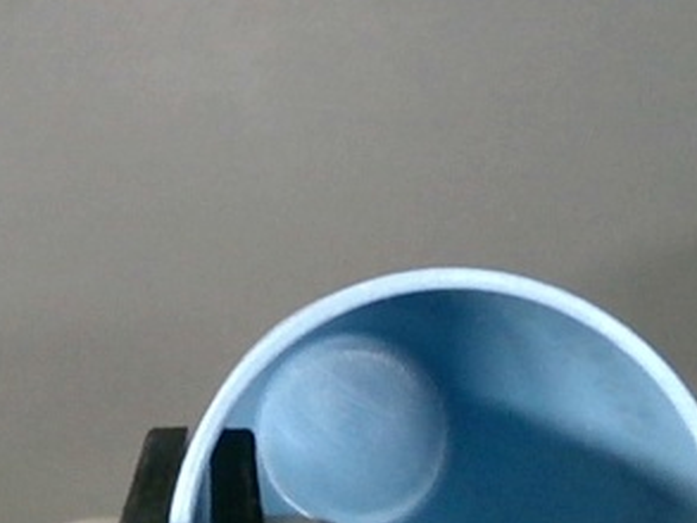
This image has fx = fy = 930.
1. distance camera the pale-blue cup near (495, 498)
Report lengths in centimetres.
20.3
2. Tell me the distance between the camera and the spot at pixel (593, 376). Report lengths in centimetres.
17.1
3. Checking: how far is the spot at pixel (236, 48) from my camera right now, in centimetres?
52.4
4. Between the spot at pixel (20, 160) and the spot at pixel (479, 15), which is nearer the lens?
spot at pixel (479, 15)
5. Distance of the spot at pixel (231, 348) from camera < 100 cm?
Yep.
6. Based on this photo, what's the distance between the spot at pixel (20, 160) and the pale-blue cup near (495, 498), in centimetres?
45.4
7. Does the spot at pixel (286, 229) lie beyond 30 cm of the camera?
Yep.
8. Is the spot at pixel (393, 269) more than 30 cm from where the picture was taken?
Yep.
